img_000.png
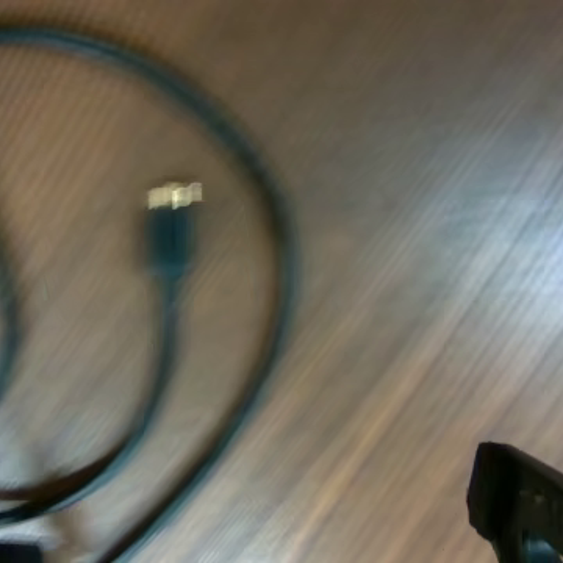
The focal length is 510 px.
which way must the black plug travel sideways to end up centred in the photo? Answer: right
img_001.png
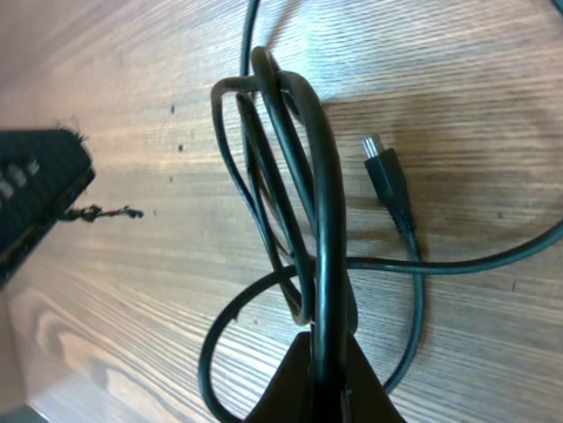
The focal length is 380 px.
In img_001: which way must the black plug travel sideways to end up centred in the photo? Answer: left
